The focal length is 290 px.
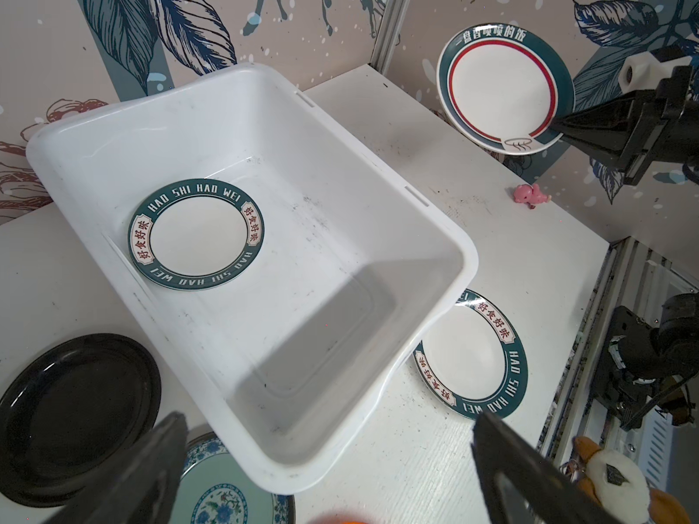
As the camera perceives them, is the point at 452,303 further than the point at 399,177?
No

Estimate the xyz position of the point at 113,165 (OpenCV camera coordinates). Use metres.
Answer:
(-0.303, -0.115, 0.354)

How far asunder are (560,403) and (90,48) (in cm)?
79.3

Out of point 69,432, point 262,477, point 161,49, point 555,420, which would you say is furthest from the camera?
point 555,420

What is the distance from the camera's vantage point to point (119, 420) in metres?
0.301

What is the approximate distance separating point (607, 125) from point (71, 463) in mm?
663

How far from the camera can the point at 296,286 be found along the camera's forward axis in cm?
43.2

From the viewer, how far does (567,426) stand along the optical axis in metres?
0.449

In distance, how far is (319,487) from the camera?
13.11 inches

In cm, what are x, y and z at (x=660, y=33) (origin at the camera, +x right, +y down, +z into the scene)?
(49.6, -34.3, 50.1)

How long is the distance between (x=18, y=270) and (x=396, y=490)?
0.532 metres

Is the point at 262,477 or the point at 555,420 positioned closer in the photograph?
the point at 262,477

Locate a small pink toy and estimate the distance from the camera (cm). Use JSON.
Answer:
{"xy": [530, 194], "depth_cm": 63.9}

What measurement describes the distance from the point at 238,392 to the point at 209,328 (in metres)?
0.085

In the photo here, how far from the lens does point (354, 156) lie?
1.292ft

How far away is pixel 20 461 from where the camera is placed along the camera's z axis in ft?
0.864

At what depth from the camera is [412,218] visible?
1.248 ft

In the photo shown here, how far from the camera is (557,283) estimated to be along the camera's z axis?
1.874 feet

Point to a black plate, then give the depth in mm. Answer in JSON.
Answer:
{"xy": [70, 417], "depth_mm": 292}
